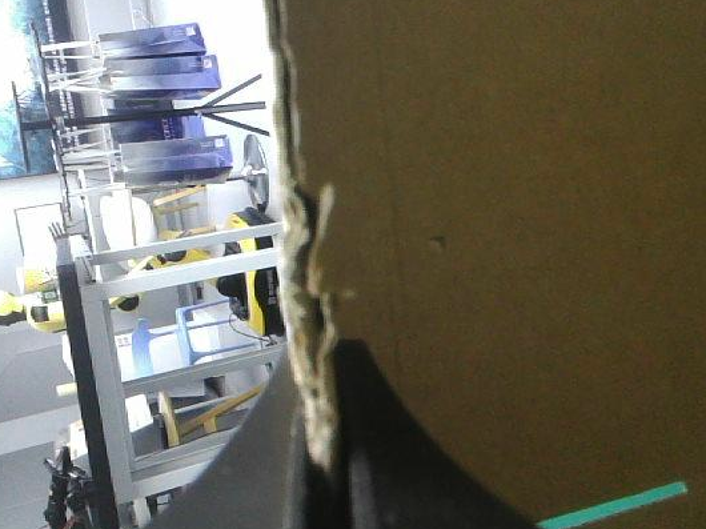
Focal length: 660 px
Depth-wise, the surface at <155, 60> or the surface at <187, 433>: which comes first? the surface at <155, 60>
Distance from camera to the surface at <12, 13> minus distance to the surface at <240, 441>: what is it? 16.0 ft
Need the closer of the surface at <265, 341> and the surface at <398, 481> to the camera. the surface at <398, 481>
How far away from the viewer does the surface at <159, 172> sit? 7.7 ft
